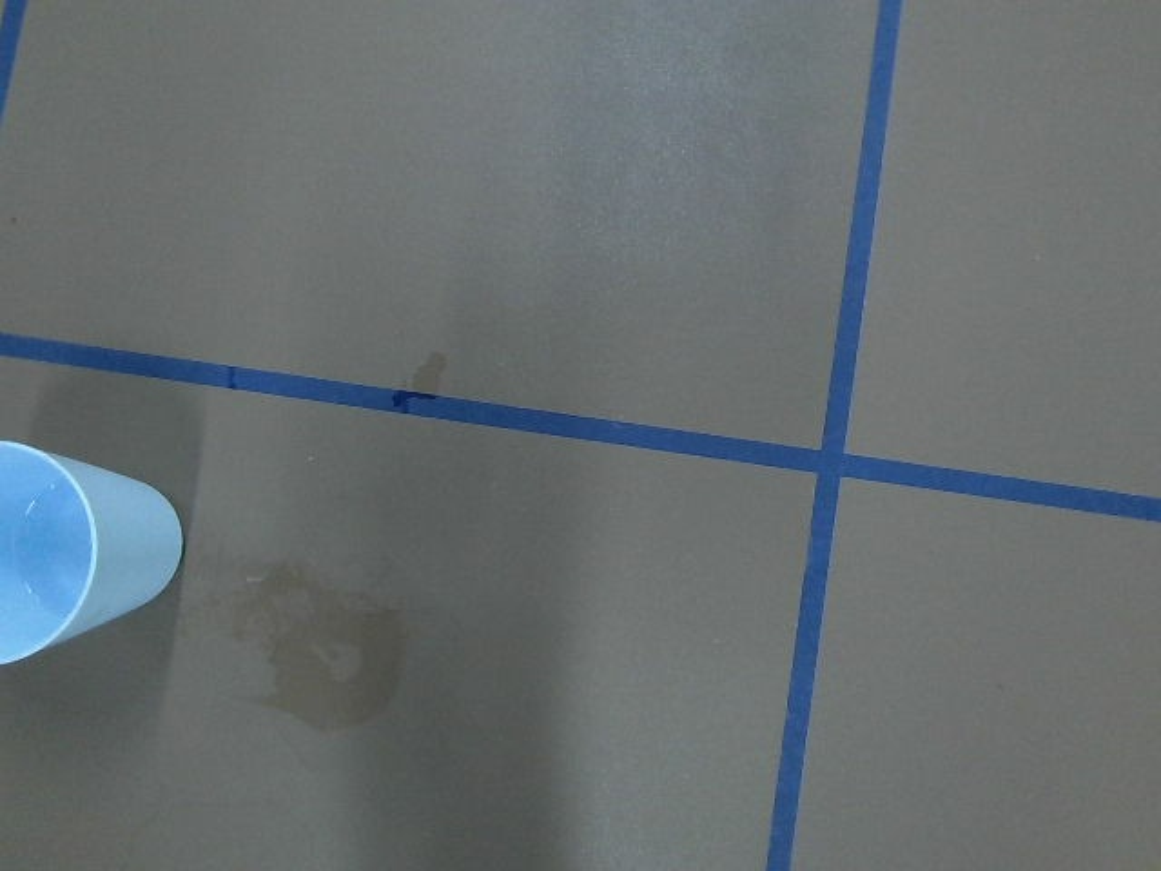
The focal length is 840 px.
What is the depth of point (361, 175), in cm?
37.6
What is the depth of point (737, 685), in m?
0.358
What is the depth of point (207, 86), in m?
0.380
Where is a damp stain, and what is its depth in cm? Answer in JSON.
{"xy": [332, 645], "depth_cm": 36.3}
